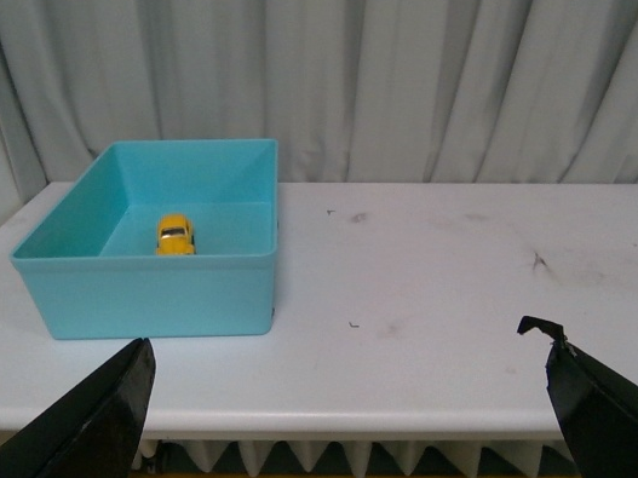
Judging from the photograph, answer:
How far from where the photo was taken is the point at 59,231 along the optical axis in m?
0.496

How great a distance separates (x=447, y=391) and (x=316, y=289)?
0.609 ft

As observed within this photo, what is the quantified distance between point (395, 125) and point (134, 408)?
25.95 inches

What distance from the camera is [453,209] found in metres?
0.710

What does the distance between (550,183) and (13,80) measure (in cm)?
81.0

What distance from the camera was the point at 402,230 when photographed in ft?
2.216

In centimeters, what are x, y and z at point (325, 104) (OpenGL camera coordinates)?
(0.8, 19.1, -68.9)

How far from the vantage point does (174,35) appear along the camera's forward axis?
0.641m

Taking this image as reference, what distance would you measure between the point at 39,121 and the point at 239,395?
533 millimetres

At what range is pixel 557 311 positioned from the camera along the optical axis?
1.733 ft

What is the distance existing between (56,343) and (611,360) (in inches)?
21.14

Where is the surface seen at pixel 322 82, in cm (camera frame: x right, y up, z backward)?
(0.4, 21.7, -67.2)

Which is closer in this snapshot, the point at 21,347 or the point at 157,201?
the point at 21,347

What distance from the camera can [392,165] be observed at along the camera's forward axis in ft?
2.400

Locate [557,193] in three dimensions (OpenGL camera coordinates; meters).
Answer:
(0.368, 0.071, -0.760)

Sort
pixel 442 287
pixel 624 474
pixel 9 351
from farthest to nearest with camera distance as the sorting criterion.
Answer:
pixel 442 287 → pixel 9 351 → pixel 624 474

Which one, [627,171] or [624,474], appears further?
[627,171]

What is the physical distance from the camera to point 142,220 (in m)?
0.686

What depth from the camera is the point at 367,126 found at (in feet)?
2.302

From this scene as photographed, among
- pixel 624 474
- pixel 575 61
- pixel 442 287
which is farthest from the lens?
pixel 575 61

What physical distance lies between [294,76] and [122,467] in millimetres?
638

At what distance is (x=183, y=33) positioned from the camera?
0.634 metres

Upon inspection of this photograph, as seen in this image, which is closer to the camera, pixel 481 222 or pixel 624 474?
pixel 624 474
